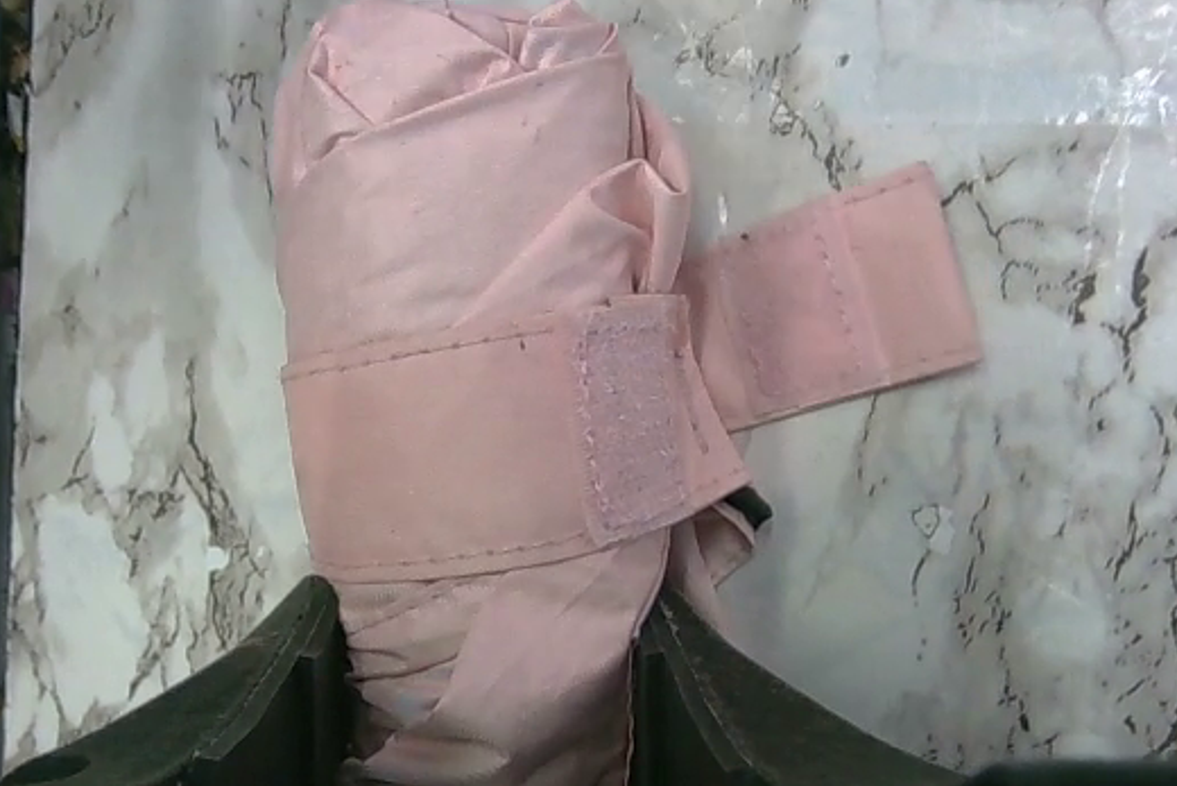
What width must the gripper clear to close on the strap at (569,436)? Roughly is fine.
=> 3 centimetres
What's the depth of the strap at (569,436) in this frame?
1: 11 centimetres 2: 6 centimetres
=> 1
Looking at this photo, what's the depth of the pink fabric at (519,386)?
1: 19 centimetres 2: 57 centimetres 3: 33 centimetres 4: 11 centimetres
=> 4
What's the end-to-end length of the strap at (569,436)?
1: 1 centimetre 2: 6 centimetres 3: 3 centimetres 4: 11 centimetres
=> 2
